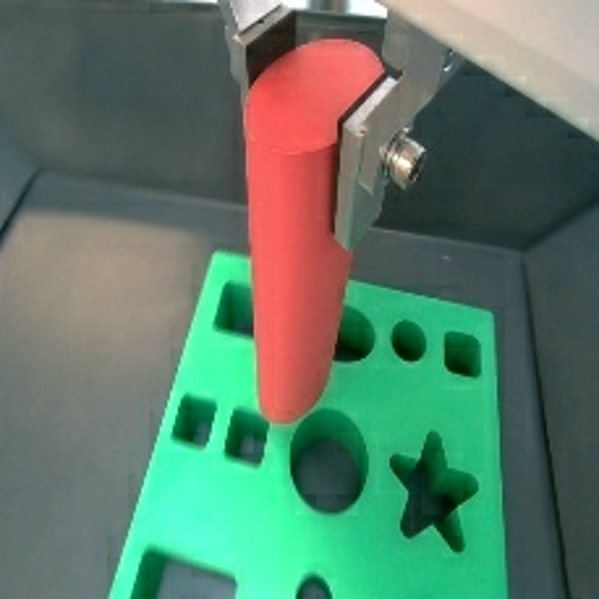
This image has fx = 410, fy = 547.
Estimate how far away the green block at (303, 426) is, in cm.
28.5
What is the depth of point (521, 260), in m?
0.398
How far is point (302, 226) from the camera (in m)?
0.132
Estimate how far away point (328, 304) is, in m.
0.168
